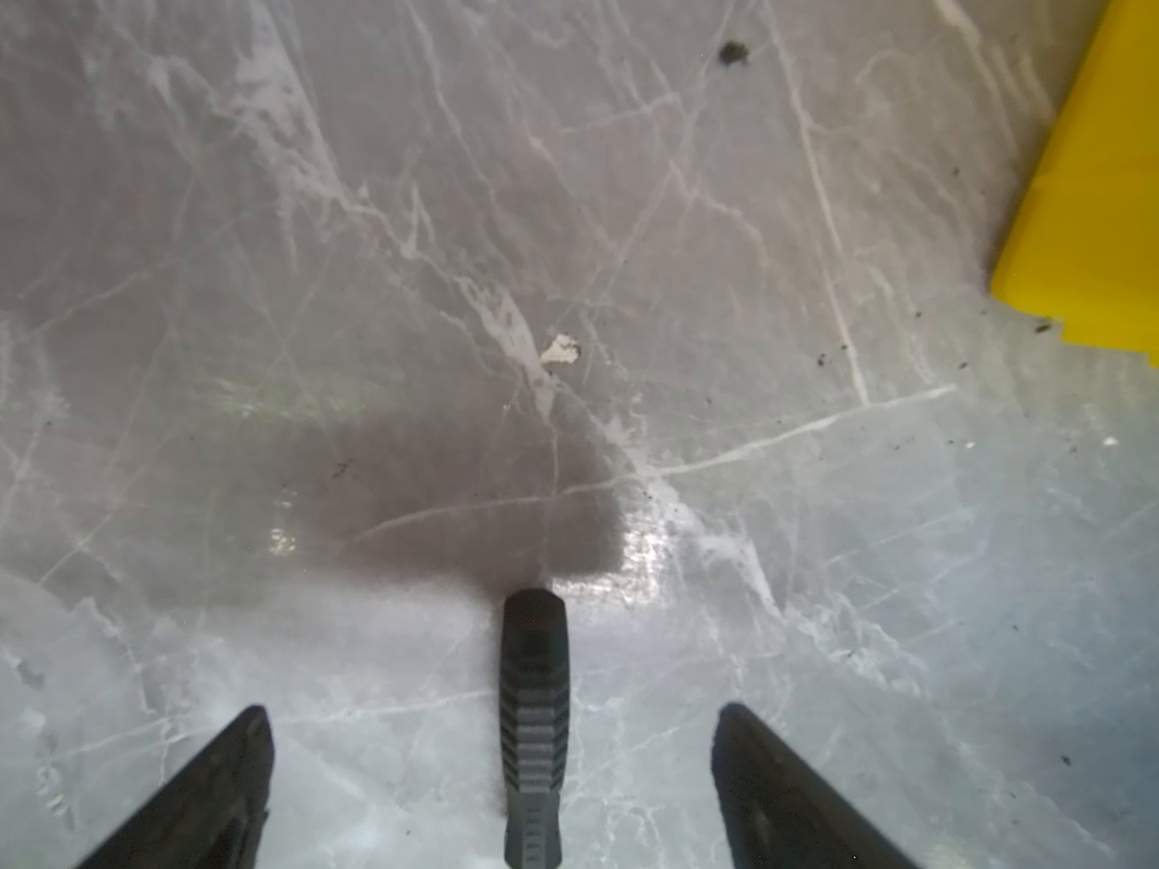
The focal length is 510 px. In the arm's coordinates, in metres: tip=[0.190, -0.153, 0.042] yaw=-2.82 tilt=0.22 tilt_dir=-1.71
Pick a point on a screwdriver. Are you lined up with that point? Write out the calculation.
Screwdriver: pixel (532, 634)
Where the gripper would land: (496, 661)
Error right in the image ≈ 0.008 m
Error up in the image ≈ 0.007 m
Image right, in the arm's axes = (cos(yaw), sin(yaw)) = (cos(-2.82), sin(-2.82)) = (-0.949, -0.316)
Image up, in the arm's axes = (-sin(yaw), cos(yaw)) = (0.316, -0.949)
Move = error right * image right + error up * image up = 0.008 * (-0.949, -0.316) + 0.007 * (0.316, -0.949) = (-0.005, -0.009) m
Goal = tip + move = (0.190, -0.153) + (-0.005, -0.009) = (0.185, -0.162) m
Distance to move = sqrt((-0.005)^2 + (-0.009)^2) = 0.010 m
Lined up (within 0.02 m)? 0.010 < 0.02, so yes
